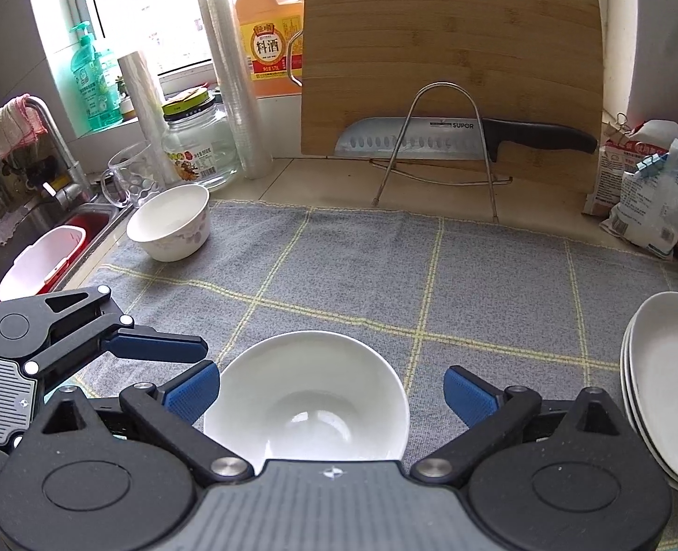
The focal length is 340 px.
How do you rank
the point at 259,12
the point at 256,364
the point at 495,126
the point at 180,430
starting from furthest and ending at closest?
the point at 259,12
the point at 495,126
the point at 256,364
the point at 180,430

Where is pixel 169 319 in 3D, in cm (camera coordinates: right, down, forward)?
(-16.8, 4.3, 31.6)

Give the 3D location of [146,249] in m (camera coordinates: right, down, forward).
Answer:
(-0.215, -0.031, 0.348)

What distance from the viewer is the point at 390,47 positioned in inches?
12.72

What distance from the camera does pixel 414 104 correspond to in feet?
1.052

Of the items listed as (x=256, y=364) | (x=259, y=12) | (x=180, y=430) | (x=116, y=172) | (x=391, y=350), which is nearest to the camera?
(x=180, y=430)

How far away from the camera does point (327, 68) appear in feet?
1.169

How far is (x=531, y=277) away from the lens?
30.0cm

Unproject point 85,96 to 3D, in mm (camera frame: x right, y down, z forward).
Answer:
(-590, -426, 574)

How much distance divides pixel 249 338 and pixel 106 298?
0.480 ft

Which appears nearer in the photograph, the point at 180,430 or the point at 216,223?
the point at 180,430

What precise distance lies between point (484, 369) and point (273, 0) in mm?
506

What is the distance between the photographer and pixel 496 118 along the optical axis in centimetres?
31.6

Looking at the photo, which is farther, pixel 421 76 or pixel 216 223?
pixel 216 223

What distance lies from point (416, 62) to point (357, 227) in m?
0.199

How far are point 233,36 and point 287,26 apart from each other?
0.077 m

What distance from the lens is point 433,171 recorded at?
44.4 centimetres

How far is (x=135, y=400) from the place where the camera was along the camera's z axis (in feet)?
0.253

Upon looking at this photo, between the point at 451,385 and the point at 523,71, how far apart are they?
342 mm

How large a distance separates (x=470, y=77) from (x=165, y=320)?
0.404 m

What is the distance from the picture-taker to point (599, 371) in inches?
8.62

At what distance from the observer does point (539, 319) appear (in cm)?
26.6

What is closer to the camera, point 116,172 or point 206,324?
point 206,324
